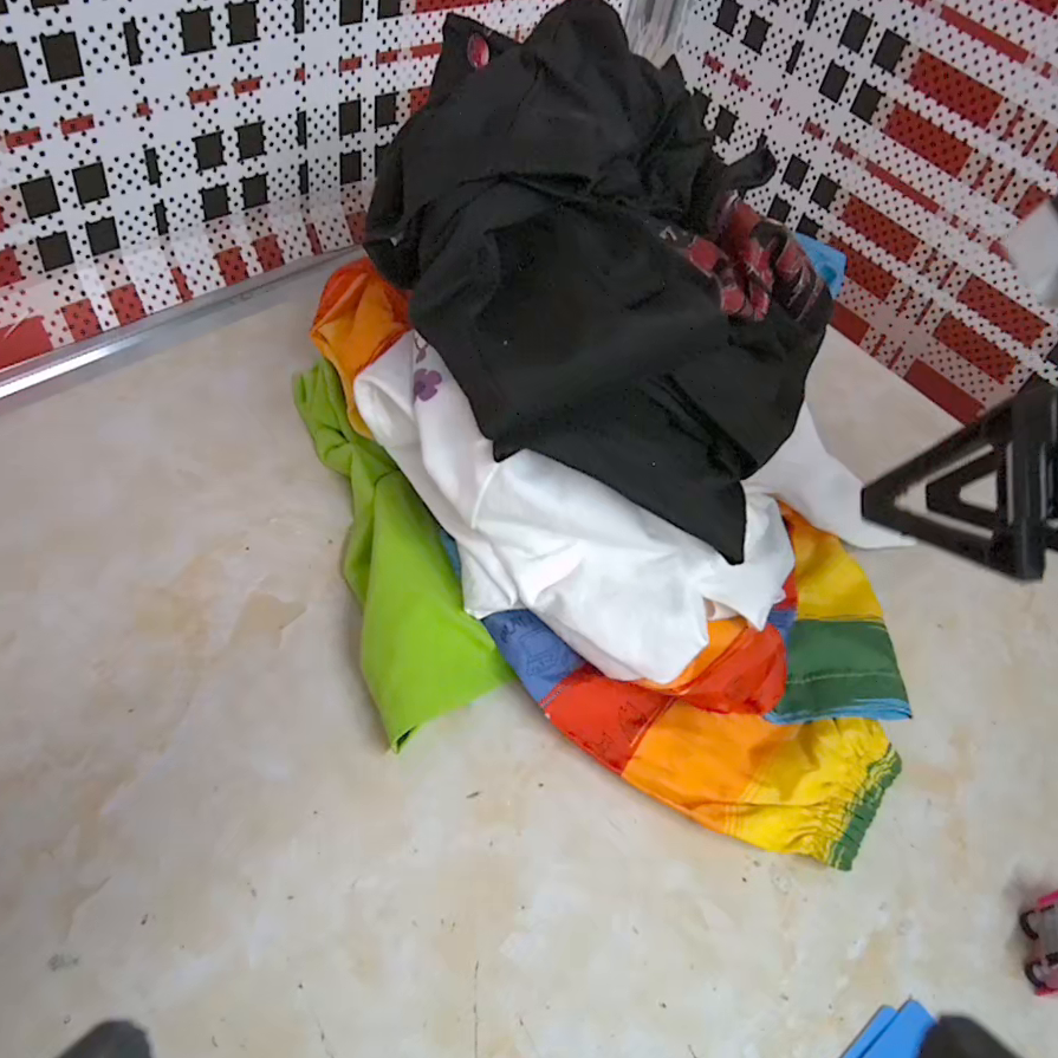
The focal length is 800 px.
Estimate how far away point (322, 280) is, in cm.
59.8
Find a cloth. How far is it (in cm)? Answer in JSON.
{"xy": [772, 760], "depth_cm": 42.2}
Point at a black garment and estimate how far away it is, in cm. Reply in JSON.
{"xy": [552, 160], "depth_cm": 33.9}
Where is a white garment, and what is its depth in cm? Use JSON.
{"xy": [568, 553], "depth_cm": 37.5}
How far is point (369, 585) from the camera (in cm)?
41.2
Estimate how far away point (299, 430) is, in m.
0.495
